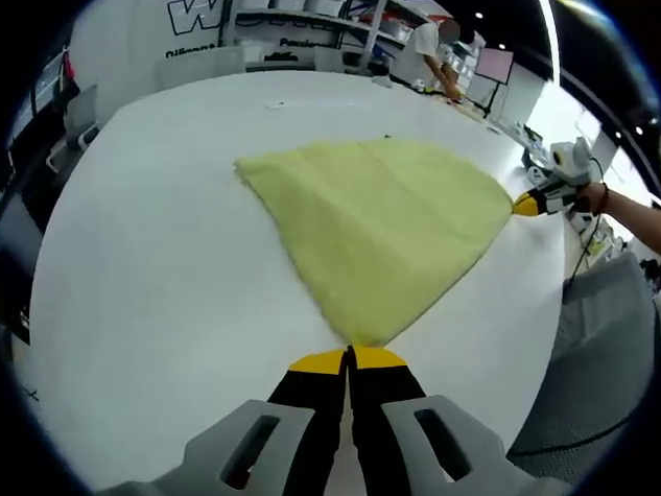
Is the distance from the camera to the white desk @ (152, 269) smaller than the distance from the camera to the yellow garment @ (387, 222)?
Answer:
yes
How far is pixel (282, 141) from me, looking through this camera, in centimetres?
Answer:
27.0 cm, roughly.
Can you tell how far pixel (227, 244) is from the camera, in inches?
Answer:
6.2 in.
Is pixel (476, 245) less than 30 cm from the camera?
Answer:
yes
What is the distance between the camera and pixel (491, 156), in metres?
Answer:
0.483 m.
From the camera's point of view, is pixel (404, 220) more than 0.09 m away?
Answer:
yes
